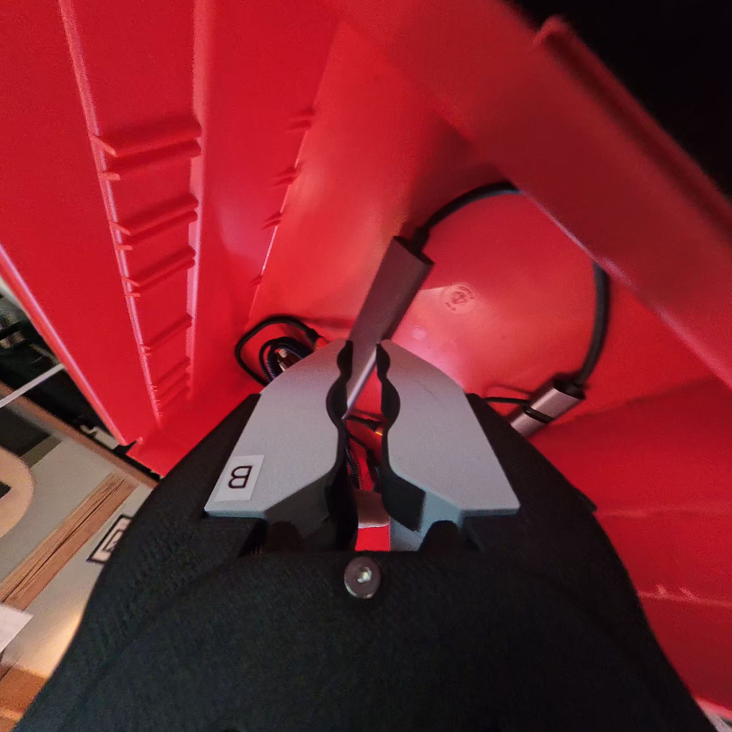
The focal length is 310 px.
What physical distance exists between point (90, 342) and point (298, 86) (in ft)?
0.370

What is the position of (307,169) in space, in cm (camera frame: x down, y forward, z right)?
(-8.3, 13.0, -2.5)

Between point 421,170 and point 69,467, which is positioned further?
point 69,467

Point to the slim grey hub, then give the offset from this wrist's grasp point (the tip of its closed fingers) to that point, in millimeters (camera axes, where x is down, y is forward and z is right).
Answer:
(392, 293), offset (-26, -24, 13)

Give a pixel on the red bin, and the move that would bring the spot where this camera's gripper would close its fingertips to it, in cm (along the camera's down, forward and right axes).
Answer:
(237,158), offset (-6.3, -5.5, -4.1)

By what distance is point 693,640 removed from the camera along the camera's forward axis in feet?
0.286

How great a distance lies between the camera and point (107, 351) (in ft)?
0.399

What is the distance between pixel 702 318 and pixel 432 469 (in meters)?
0.067

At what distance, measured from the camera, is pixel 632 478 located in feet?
0.406

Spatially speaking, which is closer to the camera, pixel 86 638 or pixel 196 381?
pixel 86 638

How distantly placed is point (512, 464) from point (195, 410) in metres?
0.257

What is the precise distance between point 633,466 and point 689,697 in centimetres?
10.6

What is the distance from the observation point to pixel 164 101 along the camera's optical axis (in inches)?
2.78

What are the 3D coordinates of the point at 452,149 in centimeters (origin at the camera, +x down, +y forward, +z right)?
(-7.3, 10.4, 2.9)

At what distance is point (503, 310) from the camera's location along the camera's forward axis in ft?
0.449

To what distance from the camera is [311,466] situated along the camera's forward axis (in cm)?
7.6

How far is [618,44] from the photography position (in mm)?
66

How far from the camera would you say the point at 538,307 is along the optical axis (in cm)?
12.9

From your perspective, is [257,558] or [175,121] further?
[175,121]
